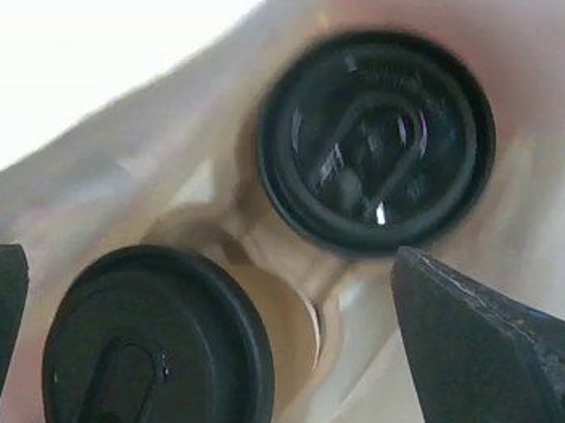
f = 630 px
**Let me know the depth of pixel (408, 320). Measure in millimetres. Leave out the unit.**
145

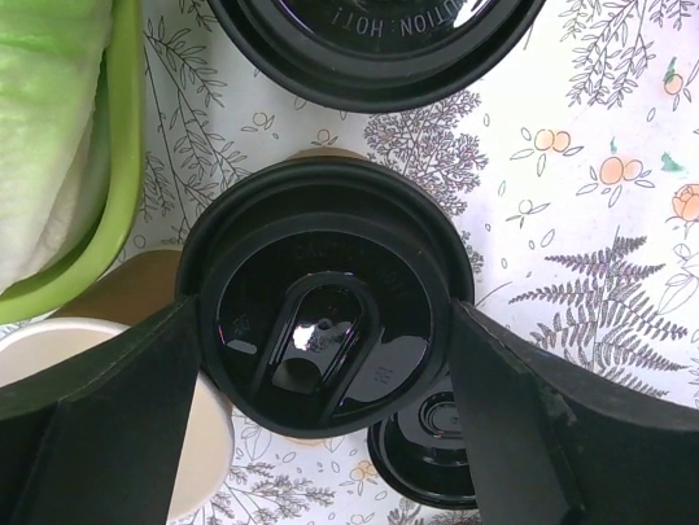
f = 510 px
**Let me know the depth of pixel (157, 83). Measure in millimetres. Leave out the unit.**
209

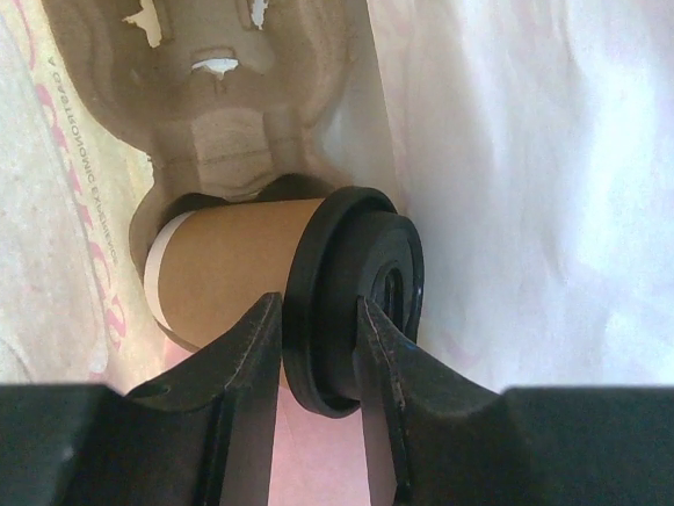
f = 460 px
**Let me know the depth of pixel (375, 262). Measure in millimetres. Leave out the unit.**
142

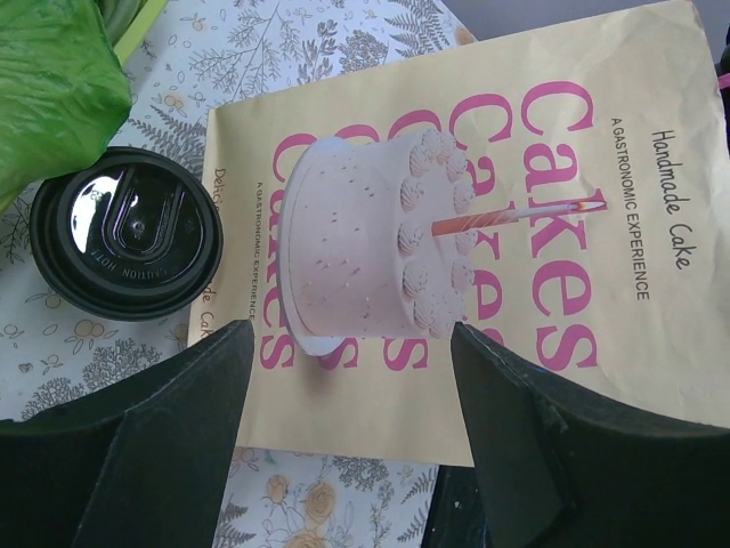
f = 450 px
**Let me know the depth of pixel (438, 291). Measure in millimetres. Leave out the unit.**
176

